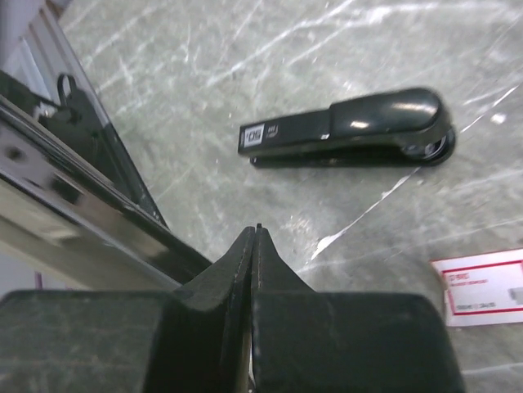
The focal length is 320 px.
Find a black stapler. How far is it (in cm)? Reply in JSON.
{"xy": [402, 127], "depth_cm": 17.3}
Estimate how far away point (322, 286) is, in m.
0.238
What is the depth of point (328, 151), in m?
0.238
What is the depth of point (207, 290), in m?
0.078
